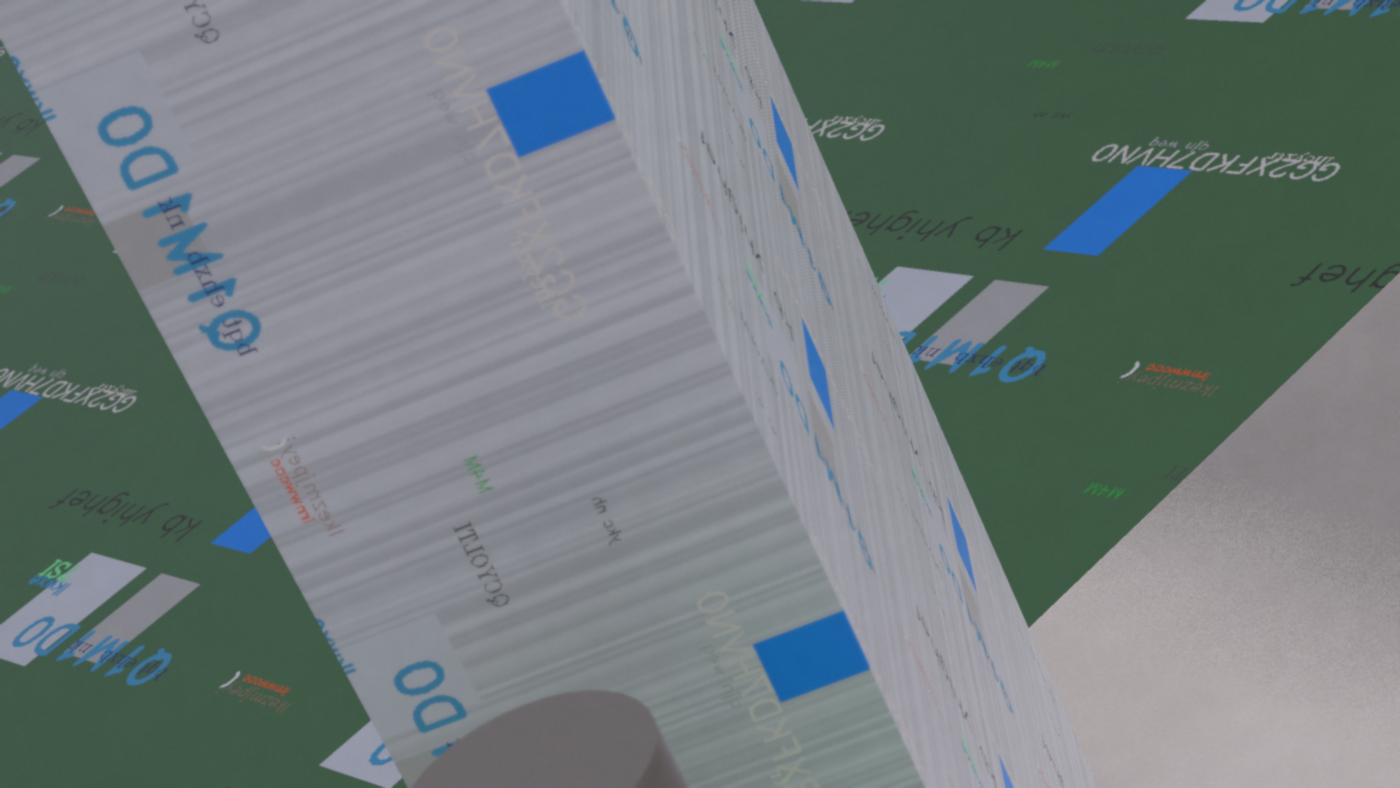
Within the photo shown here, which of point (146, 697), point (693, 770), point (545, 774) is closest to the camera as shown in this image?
point (545, 774)

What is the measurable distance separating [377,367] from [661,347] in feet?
0.10

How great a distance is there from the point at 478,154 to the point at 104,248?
8.154ft

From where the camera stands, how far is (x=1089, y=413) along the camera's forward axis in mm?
2043

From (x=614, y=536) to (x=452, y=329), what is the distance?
32mm

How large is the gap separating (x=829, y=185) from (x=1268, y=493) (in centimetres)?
17.4

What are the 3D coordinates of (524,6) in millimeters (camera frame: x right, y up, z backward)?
(-19, 41, -397)

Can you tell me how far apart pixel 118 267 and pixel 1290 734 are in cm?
220.7

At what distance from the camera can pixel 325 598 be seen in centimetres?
43.0

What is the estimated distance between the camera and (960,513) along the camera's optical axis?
0.61 m

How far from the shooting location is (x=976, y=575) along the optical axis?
0.60 meters

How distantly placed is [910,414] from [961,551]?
23 mm

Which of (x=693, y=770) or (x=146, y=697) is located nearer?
(x=693, y=770)

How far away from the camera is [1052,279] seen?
2193 mm

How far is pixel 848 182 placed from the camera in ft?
7.94

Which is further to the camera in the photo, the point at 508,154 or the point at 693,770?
the point at 693,770

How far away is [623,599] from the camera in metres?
0.43

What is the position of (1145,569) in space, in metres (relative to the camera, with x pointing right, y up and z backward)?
(0.088, -0.035, -0.738)

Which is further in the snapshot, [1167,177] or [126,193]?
[1167,177]

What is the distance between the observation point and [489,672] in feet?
1.43

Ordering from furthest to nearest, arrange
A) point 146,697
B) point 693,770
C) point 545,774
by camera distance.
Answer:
point 146,697
point 693,770
point 545,774

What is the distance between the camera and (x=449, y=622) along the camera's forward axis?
43.2cm

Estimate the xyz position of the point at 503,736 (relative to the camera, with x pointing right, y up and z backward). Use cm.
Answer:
(-2.1, -3.7, -40.0)
